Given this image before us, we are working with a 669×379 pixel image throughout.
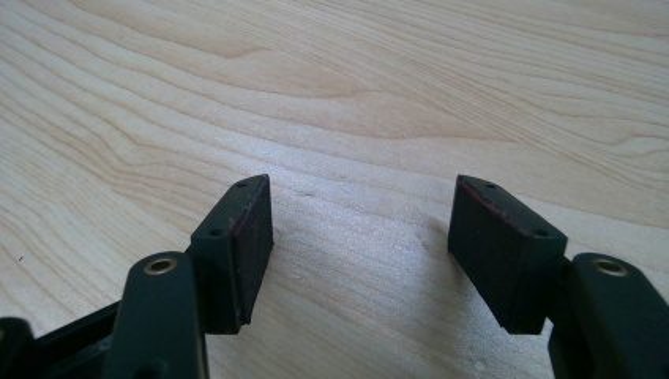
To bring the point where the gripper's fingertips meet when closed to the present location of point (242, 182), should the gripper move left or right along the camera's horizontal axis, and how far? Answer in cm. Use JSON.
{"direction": "left", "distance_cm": 3.3}

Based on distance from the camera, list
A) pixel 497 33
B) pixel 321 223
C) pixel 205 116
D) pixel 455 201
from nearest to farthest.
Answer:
pixel 455 201
pixel 321 223
pixel 205 116
pixel 497 33

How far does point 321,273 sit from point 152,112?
0.308 ft

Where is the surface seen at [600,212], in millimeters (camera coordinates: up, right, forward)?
(-8, 92, 117)

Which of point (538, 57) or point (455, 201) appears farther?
point (538, 57)

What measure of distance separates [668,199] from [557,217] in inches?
1.63

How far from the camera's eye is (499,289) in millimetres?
74

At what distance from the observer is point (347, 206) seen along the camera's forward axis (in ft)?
0.39

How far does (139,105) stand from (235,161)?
0.167 ft

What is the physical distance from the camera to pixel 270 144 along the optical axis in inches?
5.11

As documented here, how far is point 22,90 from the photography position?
141mm

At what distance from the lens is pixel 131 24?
0.16m

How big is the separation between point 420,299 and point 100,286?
0.10 meters

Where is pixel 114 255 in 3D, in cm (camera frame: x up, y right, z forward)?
(-2.1, -7.0, 10.9)

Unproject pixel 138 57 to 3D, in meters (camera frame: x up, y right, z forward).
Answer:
(0.058, -0.087, 0.151)

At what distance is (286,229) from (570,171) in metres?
0.10

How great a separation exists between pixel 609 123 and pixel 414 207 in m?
0.09

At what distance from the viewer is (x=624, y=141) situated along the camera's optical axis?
0.431 ft

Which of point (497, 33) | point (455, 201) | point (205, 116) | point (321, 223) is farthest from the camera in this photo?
point (497, 33)

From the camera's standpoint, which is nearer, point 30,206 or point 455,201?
point 455,201

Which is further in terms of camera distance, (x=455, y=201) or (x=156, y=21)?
(x=156, y=21)

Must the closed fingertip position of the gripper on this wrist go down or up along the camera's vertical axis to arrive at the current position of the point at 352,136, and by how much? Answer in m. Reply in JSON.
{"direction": "up", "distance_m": 0.027}

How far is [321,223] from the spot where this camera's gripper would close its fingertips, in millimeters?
14

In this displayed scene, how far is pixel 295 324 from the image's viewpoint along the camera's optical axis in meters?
0.10

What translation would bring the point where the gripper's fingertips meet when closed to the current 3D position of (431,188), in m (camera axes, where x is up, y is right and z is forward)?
(0.007, 0.026, 0.009)

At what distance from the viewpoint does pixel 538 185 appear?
0.12 meters

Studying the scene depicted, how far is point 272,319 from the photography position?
0.328 ft
